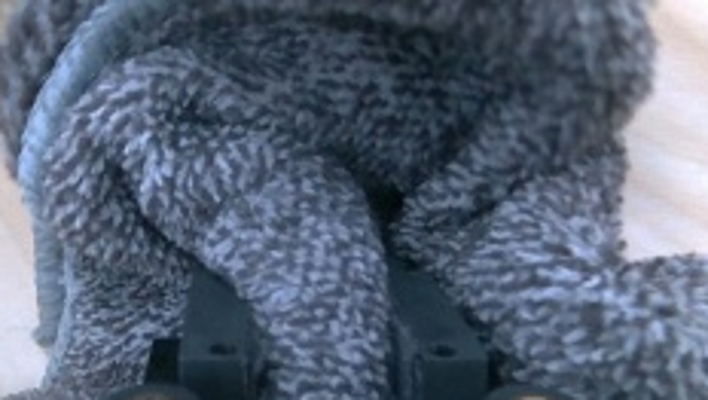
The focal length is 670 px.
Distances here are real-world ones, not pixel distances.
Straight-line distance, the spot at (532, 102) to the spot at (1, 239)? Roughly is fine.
Roughly 5 inches
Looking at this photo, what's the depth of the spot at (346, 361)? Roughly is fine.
Roughly 3 inches
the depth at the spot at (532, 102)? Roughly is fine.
Roughly 4 inches
